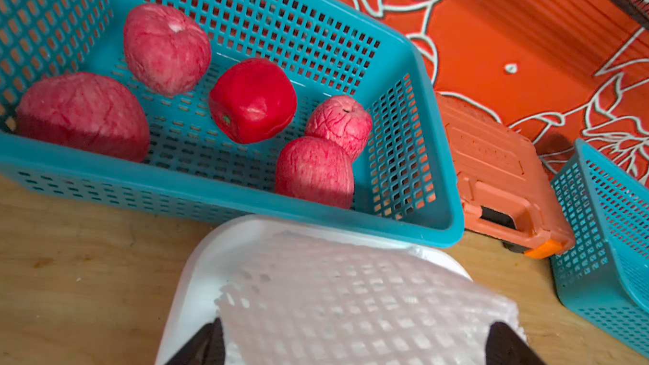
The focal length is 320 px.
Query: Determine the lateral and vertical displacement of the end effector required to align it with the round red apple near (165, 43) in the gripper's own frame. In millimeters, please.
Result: Move 158 mm left and 45 mm up.
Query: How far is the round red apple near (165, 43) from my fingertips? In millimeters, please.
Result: The gap is 269 mm.
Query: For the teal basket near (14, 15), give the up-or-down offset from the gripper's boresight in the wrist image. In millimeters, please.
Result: Estimate: 70 mm up.
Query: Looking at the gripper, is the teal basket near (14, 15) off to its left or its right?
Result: That's left.
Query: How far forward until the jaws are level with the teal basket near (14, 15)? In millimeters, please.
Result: 158 mm forward.
